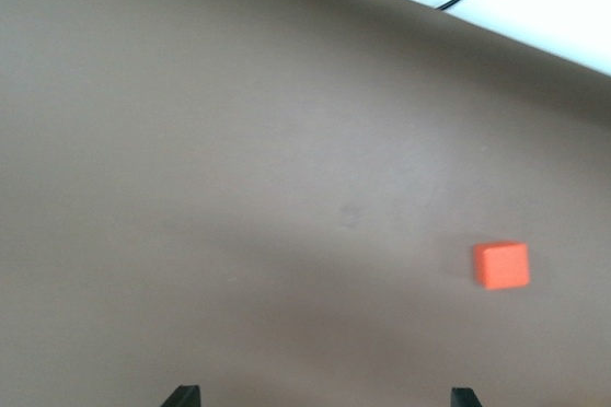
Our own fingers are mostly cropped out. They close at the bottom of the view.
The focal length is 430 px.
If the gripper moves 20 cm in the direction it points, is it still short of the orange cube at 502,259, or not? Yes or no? Yes.
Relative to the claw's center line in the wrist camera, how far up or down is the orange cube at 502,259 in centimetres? Up: 0.5 cm.
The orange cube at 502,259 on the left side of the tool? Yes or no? No.
